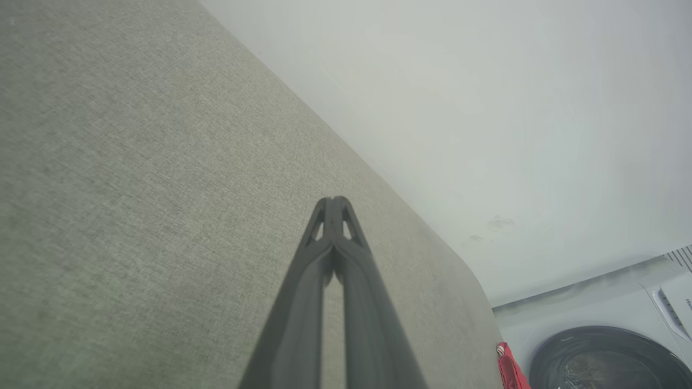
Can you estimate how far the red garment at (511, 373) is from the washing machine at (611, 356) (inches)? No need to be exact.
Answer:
27
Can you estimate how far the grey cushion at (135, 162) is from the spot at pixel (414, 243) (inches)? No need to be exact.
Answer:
14
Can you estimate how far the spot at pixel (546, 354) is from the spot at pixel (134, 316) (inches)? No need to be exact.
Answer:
47
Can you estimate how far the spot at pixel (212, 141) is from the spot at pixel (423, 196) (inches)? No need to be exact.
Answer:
26
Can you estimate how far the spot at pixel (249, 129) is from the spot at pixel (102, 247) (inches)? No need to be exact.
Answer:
6
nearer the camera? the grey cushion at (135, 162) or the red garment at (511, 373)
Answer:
grey cushion
